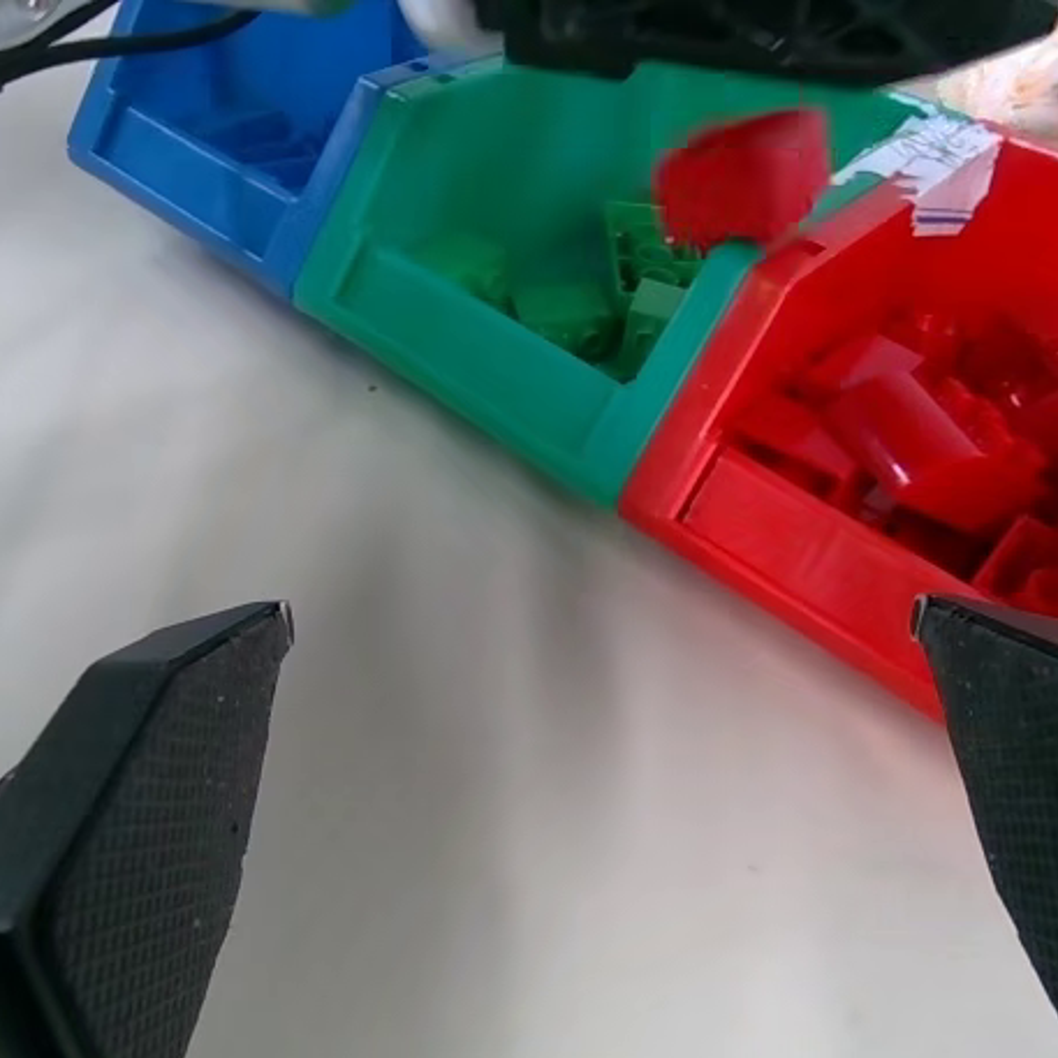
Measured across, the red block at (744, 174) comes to three centimetres.
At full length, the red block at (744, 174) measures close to four centimetres.
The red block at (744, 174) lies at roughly twenty centimetres from the camera.
